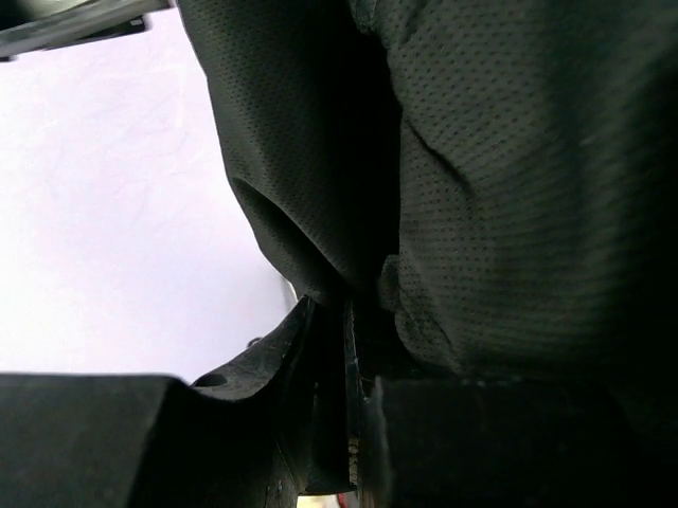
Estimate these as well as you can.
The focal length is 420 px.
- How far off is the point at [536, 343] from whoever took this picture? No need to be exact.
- 0.06 m.
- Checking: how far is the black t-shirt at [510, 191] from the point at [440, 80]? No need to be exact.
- 0.02 m.
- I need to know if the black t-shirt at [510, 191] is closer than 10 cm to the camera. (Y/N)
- Y.
